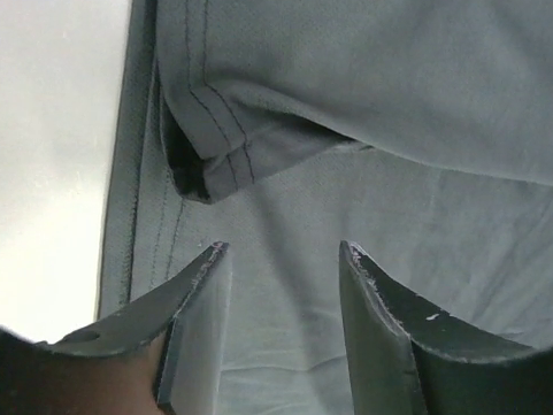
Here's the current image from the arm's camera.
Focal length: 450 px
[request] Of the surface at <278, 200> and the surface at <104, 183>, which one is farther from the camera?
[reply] The surface at <278, 200>.
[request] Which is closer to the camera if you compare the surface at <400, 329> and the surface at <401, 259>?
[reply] The surface at <400, 329>.
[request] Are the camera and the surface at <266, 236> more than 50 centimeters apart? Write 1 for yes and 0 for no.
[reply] 0
